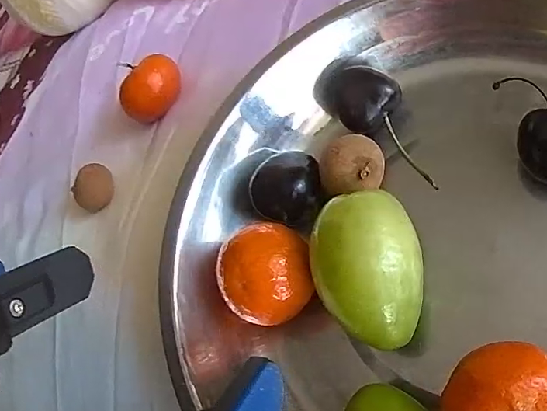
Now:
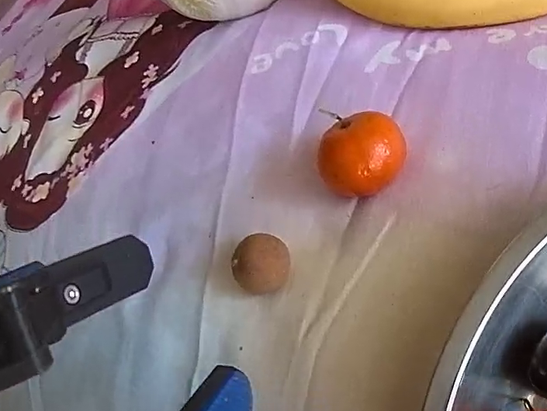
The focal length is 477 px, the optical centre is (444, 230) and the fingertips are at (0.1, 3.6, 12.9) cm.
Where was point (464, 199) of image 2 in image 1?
[220, 97]
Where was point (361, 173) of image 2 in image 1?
[146, 100]
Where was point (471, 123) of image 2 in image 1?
[230, 43]
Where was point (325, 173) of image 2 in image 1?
[127, 110]
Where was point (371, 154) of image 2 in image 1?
[149, 84]
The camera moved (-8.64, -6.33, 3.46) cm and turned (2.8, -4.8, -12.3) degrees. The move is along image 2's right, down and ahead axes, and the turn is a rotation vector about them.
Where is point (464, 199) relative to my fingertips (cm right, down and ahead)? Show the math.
Match in image 1: (220, 97)
Lens distortion: too large to triangulate
Depth by eye: about 19.2 cm
Right of the camera = (x - centre x) * depth / focal length = (464 - 444) * 19.2 / 477 = 0.8 cm
Down from the camera = (y - centre y) * depth / focal length = (199 - 230) * 19.2 / 477 = -1.2 cm
From the fingertips = (right, down, depth) - fingertips = (0.8, -1.2, 19.2) - (0.1, 3.6, 12.9) = (0.7, -4.8, 6.3) cm
Is that point where the fingertips would close? no
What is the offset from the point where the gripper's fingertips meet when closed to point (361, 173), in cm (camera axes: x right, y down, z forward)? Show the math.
Match in image 1: (146, 100)
Lens distortion: too large to triangulate
Depth by eye: about 18.3 cm
Right of the camera = (x - centre x) * depth / focal length = (361 - 444) * 18.3 / 477 = -3.2 cm
Down from the camera = (y - centre y) * depth / focal length = (173 - 230) * 18.3 / 477 = -2.2 cm
From the fingertips = (right, down, depth) - fingertips = (-3.2, -2.2, 18.3) - (0.1, 3.6, 12.9) = (-3.3, -5.8, 5.4) cm
Is that point where the fingertips would close? no
